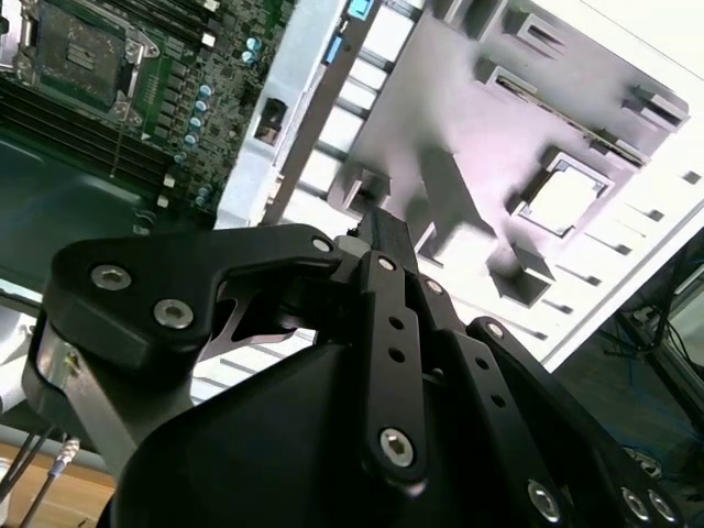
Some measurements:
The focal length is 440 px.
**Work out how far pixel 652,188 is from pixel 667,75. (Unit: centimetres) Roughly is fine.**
about 9 cm

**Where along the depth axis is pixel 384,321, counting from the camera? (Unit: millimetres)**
about 95 mm

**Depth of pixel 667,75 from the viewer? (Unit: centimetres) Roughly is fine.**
about 32 cm

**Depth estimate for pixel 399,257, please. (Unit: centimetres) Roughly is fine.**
about 14 cm

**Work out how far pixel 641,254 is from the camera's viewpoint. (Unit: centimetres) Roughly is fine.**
about 41 cm

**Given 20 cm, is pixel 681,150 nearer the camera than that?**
no

